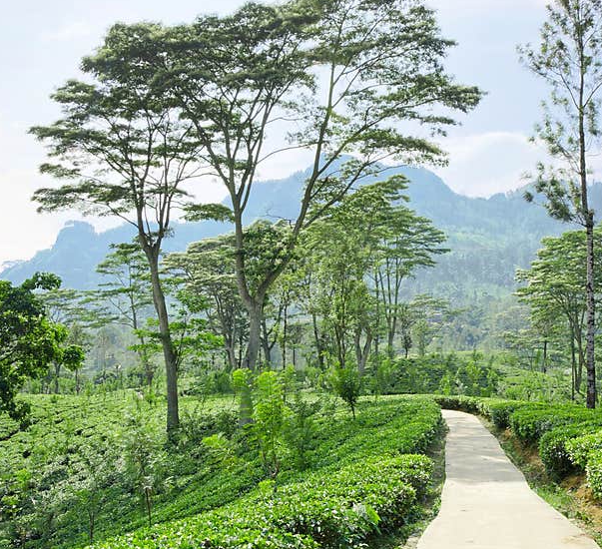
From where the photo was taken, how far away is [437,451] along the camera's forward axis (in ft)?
42.8

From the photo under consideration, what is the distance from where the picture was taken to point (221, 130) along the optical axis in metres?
18.5

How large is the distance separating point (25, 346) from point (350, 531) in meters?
14.4

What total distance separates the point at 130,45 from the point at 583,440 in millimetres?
14122

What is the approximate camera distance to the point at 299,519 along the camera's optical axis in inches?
204

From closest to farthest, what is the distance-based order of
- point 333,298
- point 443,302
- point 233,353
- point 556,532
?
1. point 556,532
2. point 333,298
3. point 233,353
4. point 443,302

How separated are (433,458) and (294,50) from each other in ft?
36.7

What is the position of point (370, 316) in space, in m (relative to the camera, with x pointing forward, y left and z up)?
(30.24, -3.50, -2.12)

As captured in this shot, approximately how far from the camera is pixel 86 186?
64.4ft

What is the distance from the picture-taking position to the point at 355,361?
31.4 meters

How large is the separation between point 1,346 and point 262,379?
1007cm

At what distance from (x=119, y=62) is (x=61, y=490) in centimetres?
1104

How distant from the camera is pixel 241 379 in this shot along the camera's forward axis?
1303 cm

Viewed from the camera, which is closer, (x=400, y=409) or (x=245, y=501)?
(x=245, y=501)

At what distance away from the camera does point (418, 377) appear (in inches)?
1251

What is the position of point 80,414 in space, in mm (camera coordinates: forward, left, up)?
(24818, 8682, -5571)

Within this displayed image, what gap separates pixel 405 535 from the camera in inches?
267

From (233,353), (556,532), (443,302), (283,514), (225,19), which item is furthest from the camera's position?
(443,302)

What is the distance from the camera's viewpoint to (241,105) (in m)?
17.8

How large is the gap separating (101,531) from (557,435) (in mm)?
9360

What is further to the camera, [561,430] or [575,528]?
[561,430]

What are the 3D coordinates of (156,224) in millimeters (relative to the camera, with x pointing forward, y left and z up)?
(20690, 4728, 1642)

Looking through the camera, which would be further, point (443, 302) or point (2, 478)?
point (443, 302)
